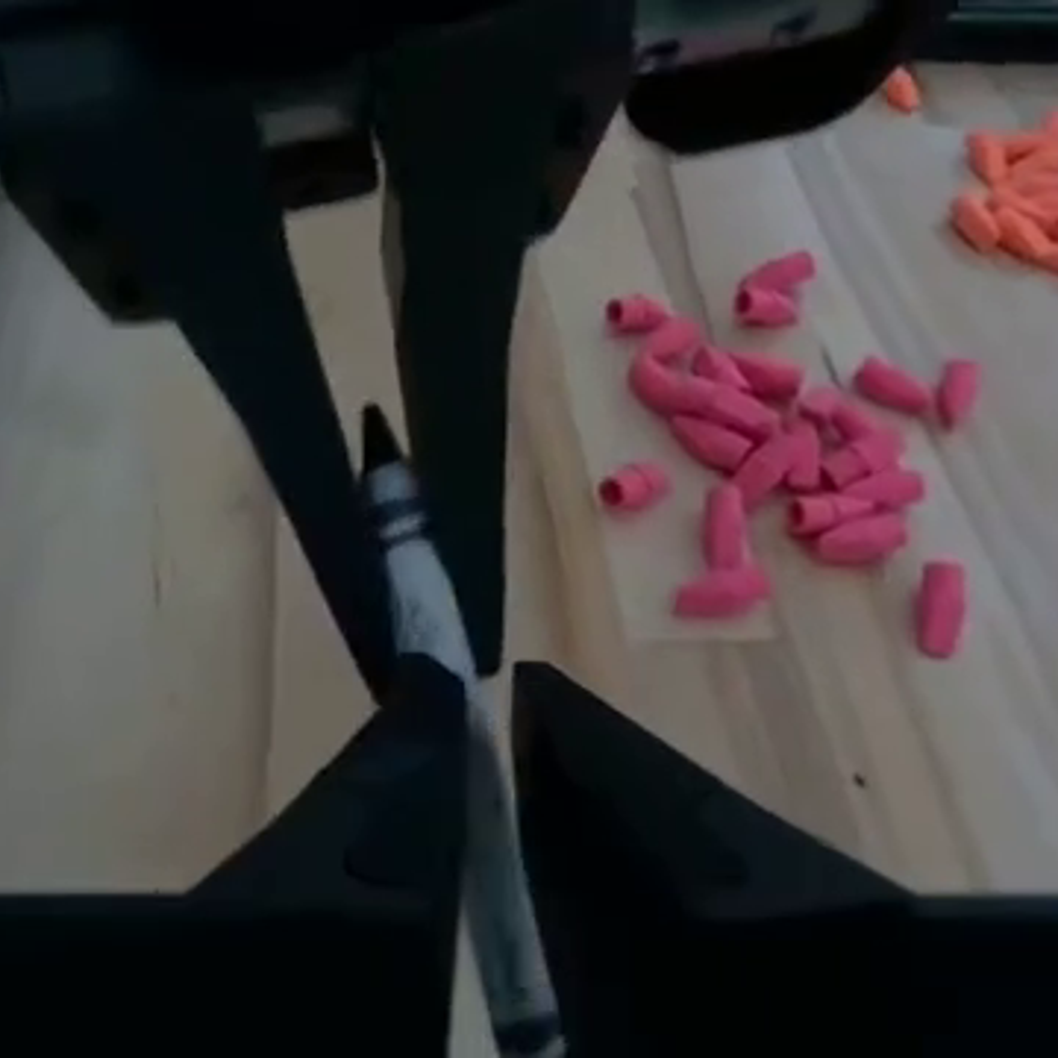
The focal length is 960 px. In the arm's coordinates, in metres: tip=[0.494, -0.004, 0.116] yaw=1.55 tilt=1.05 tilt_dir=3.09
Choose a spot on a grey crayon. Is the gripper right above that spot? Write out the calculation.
Grey crayon: at (430, 630)
Spot straight below the gripper: (429, 982)
Gap right in the picture ≈ -0.007 m
Gap up in the picture ≈ 0.011 m
Picture right, in the arm's axes = (cos(yaw), sin(yaw)) = (cos(1.55), sin(1.55)) = (0.021, 1.000)
Picture up, in the arm's axes = (-sin(yaw), cos(yaw)) = (-1.000, 0.021)
Move = gap right × picture right + gap up × picture up = -0.007 × (0.021, 1.000) + 0.011 × (-1.000, 0.021) = (-0.011, -0.007) m
Goal = tip + move = (0.494, -0.004) + (-0.011, -0.007) = (0.483, -0.011) m
Distance to move = √((-0.011)² + (-0.007)²) = 0.013 m
Lined up (within 0.02 m)? 0.013 < 0.02, so yes
